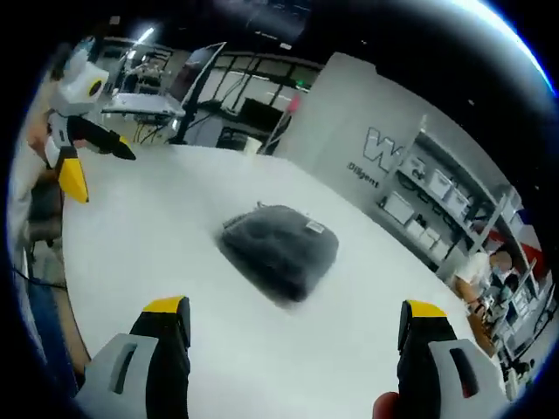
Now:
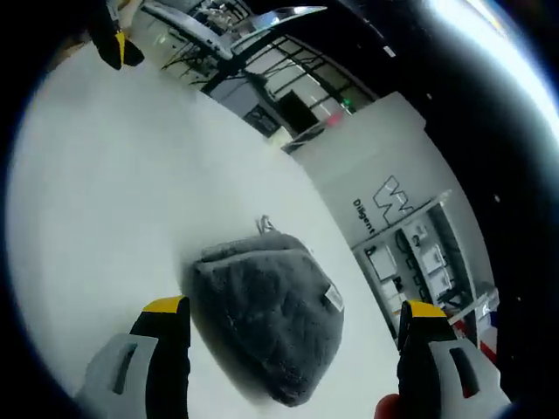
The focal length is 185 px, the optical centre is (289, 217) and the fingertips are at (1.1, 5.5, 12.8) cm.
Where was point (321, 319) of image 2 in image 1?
[307, 239]
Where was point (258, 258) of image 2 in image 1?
[252, 217]
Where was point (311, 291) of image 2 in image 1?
[294, 226]
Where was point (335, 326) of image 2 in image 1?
[322, 243]
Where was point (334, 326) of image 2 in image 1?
[322, 242]
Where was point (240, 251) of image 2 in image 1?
[242, 217]
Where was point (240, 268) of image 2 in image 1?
[243, 224]
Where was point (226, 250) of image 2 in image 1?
[234, 219]
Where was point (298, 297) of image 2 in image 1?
[284, 230]
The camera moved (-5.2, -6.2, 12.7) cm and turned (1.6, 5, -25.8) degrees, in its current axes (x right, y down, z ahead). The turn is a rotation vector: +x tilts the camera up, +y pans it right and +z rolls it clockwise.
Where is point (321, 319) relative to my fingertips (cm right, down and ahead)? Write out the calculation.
In image 1: (307, 239)
Lens distortion: too large to triangulate
Depth by eye ≈ 17.4 cm
Right of the camera ≈ 3.4 cm
Down from the camera ≈ 10.8 cm
From the fingertips = (right, down, depth) − fingertips = (3.4, 10.8, 17.4) − (1.1, 5.5, 12.8) = (2.3, 5.3, 4.6) cm
Is that point where the fingertips would close? no
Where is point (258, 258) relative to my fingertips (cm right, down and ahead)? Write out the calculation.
In image 1: (252, 217)
Lens distortion: small
Without the rotation = (252, 217) rotated by (-1.6, -5, 25.8) degrees = (238, 202)
Disparity in y = 202 − 258 = -56 px
Pixels from centre = 202 − 217 = -15 px
Depth = (focal length × move down − pixels from centre × move ahead) ÷ disparity = (185 × (-6.2) − (-15) × 12.7) ÷ (-56) = (-1147 − (-190.5)) ÷ (-56) = -956.5 ÷ (-56) = 17.1 cm
Right of the camera ≈ -3.0 cm
Down from the camera ≈ 3.9 cm
From the fingertips = (right, down, depth) − fingertips = (-3.0, 3.9, 17.1) − (1.1, 5.5, 12.8) = (-4.1, -1.6, 4.3) cm
Is that point where the fingertips would close? no
